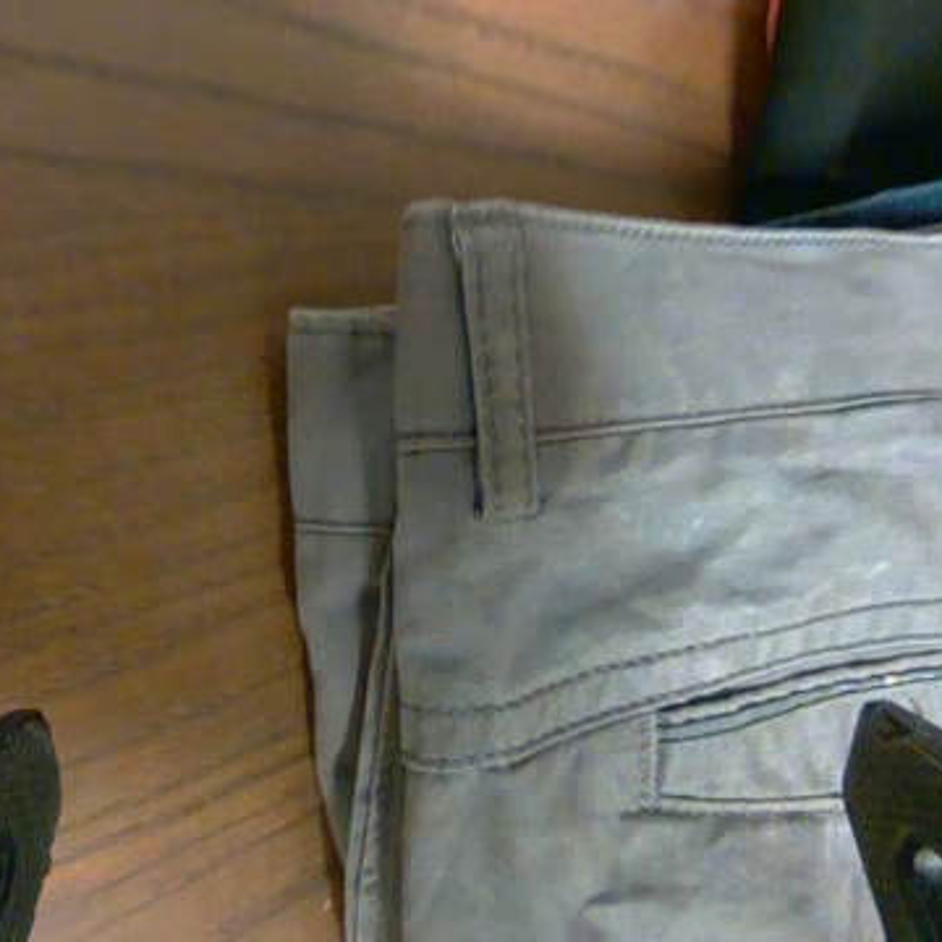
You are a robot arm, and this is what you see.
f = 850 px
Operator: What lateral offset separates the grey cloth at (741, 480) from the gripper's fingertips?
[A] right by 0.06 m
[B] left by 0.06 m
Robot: [A] right by 0.06 m
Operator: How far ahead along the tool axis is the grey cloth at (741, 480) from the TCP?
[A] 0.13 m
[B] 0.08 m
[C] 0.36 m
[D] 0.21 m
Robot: [B] 0.08 m
